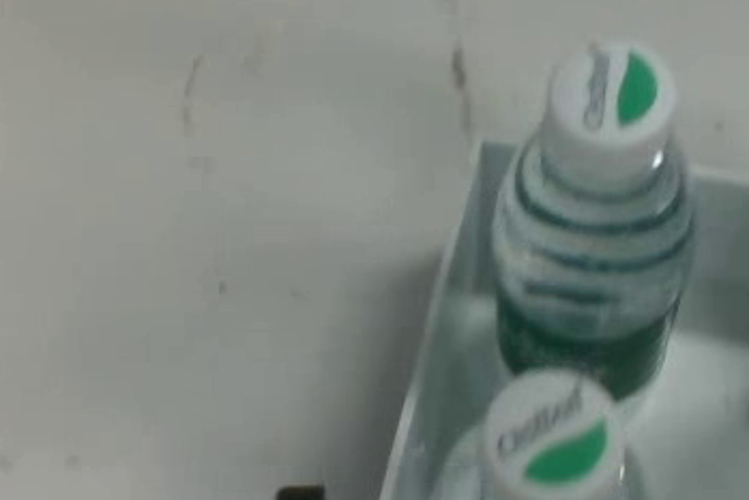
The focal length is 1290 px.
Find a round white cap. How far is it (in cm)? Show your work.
Location: (612, 95)
Endpoints: (593, 189), (622, 44)
Size in pixels = √((622 − 593)² + (189 − 44)²) = 148 px
Actual size ≈ 3.8 cm
Depth = focal length × actual size ÷ size in pixels = 1290 × 3.8 ÷ 148 = 33.1 cm
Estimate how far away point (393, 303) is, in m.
0.52
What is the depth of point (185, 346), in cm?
51.6
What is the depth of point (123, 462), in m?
0.50
